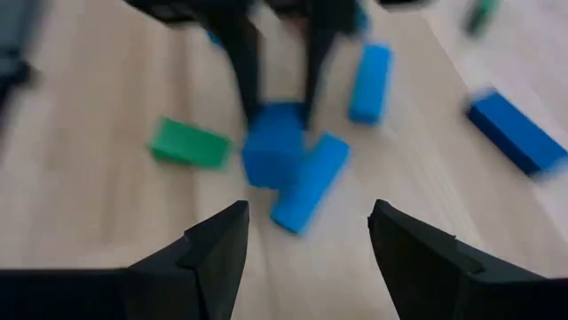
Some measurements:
After mirroring the image top-to-bottom, is the green block seen at (184, 145) on the left or right side? left
Which would be the incorrect pick if the instruction was 'take the one on the right in this view', the blue cube seen at (272, 149) or the green block seen at (184, 145)? the green block
Which of the green block seen at (184, 145) or the blue block seen at (300, 196) leaves more empty space between itself and the bottom of the image? the green block
Stretching a string straight from the camera to each, which of the blue cube seen at (272, 149) or the green block seen at (184, 145) needs more string? the green block
